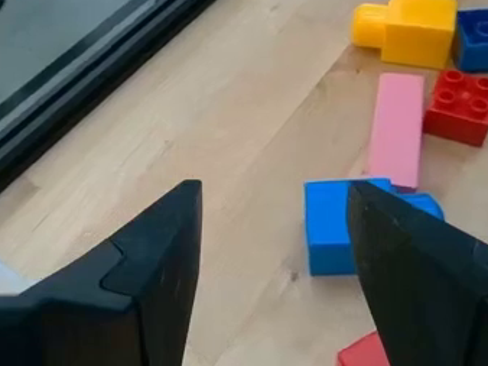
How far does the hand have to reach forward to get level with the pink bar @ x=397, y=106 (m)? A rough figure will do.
0.14 metres
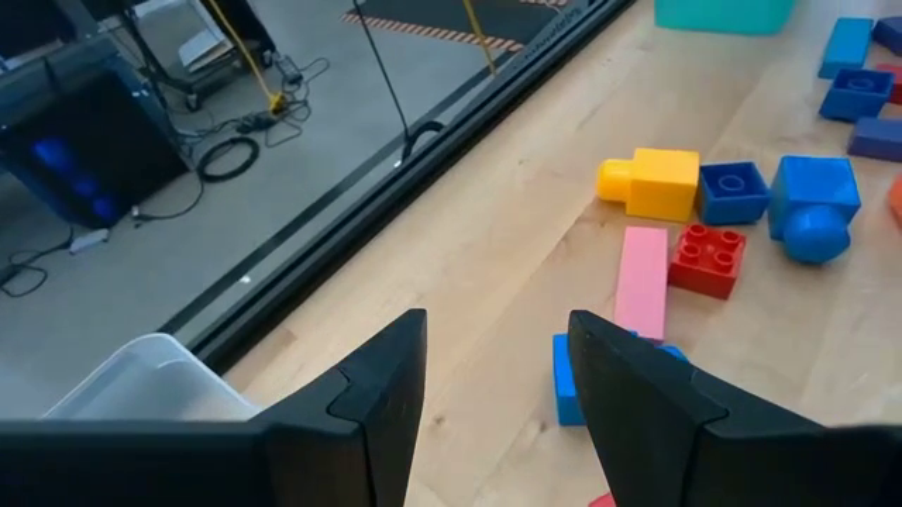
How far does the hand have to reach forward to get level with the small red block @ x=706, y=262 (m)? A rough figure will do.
0.13 metres
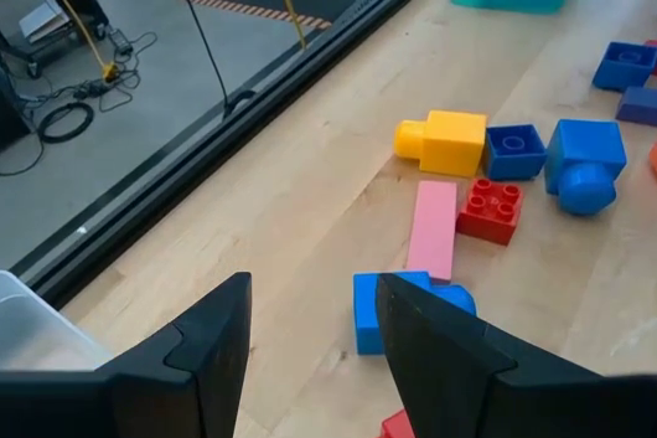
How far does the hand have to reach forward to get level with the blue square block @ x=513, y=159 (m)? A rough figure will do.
0.16 metres
